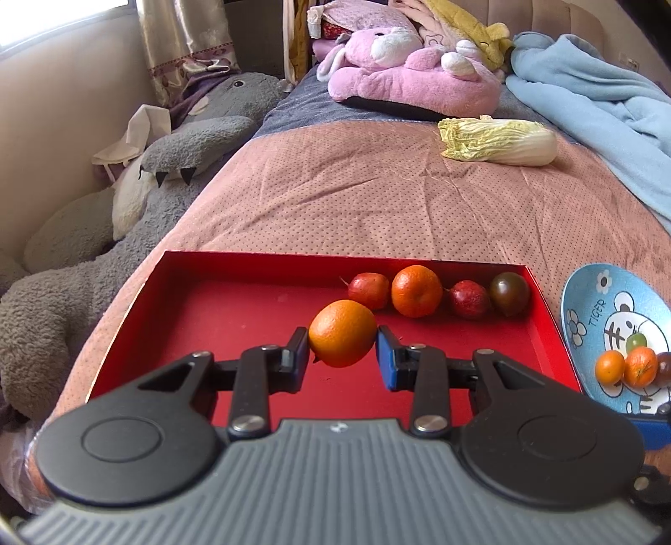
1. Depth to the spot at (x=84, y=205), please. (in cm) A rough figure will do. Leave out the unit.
73
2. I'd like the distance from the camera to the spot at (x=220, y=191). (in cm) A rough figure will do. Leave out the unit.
37
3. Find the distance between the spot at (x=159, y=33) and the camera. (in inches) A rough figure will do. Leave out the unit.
37
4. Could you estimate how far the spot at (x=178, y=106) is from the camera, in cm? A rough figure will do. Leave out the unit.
103
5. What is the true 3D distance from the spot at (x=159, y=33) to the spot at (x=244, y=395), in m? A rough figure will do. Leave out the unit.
1.56
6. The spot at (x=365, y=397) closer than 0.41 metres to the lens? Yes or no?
yes
